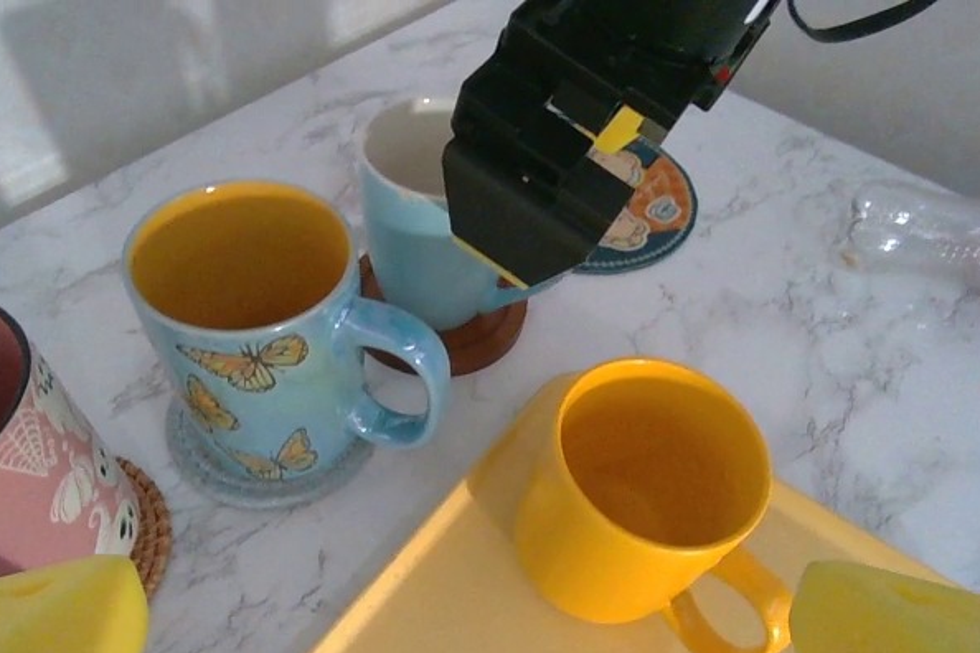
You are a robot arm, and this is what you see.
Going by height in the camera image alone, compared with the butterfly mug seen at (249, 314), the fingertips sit lower.
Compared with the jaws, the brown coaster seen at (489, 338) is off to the right.
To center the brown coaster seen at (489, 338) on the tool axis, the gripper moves 1.0 cm right and 8.5 cm down.
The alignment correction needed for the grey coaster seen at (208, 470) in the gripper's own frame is 12.8 cm left and 11.5 cm down.
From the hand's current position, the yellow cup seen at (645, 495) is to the right.
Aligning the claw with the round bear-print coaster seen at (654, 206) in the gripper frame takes 13.1 cm right and 4.0 cm down.
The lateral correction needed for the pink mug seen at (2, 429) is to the left.
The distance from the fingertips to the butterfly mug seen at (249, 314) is 24.8 cm.
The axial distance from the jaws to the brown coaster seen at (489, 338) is 27.4 cm.
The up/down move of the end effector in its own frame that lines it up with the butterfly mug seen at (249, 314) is 4.7 cm down.
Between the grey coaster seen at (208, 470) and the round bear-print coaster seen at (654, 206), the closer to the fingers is the grey coaster.
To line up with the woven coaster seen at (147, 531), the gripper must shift left.
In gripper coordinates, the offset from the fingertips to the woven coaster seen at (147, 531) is 14.8 cm left, 12.8 cm down and 15.4 cm forward.
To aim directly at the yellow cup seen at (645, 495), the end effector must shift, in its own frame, down.
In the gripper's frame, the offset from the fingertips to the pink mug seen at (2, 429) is 13.8 cm left, 3.0 cm down and 8.8 cm forward.
